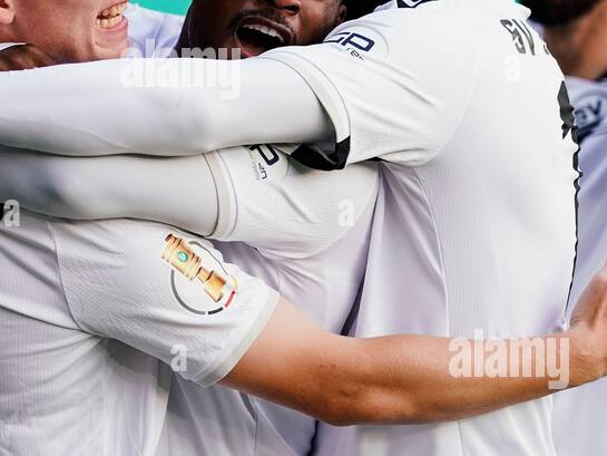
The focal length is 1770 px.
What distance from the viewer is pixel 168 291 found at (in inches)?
114

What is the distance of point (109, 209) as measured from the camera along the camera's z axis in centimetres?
287

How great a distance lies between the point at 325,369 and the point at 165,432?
380 millimetres

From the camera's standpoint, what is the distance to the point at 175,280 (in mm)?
2901

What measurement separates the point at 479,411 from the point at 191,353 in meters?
0.55

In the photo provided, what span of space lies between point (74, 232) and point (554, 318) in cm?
94

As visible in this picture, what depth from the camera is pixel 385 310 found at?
3.21 m

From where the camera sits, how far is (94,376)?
3.06m

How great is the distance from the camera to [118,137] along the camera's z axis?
2.83 meters

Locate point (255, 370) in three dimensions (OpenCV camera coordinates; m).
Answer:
(-0.08, 0.24, 2.95)

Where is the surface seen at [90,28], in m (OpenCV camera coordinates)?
(-0.38, -0.36, 3.17)

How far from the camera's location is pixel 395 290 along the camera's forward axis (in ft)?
10.6

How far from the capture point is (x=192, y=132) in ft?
9.29

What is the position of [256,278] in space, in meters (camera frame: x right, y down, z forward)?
(-0.08, 0.09, 3.07)

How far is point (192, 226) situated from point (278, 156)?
0.19 metres

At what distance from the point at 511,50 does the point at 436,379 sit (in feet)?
1.96

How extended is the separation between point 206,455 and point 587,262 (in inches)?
55.0

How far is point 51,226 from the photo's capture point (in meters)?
2.94
